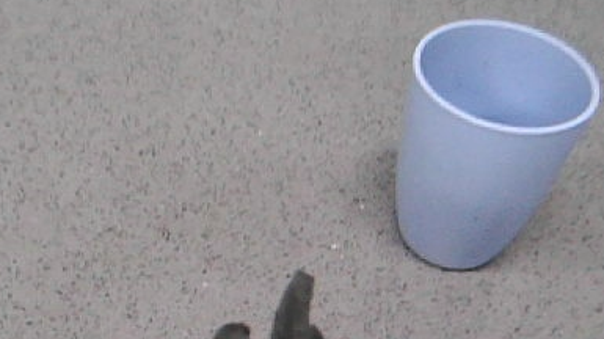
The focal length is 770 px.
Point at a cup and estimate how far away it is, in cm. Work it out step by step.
Position in the image: (504, 98)
Endpoints: (477, 266), (514, 24)
Size in the image = √((514 − 477)² + (266 − 24)²) = 245 px
Real size ≈ 11.7 cm
Distance = focal length × real size ÷ size in the image = 770 × 11.7 ÷ 245 = 36.8 cm
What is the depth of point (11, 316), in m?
0.353
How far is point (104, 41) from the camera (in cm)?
50.6
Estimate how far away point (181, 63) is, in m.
0.495
